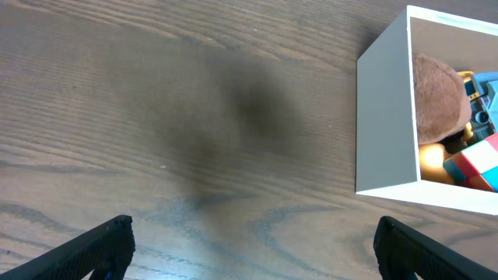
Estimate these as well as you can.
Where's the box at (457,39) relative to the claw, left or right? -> right
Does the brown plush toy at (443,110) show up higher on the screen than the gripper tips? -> yes
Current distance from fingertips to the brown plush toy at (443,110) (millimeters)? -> 261 millimeters
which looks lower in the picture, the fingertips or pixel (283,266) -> pixel (283,266)
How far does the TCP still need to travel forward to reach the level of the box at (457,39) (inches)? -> 9.4 inches
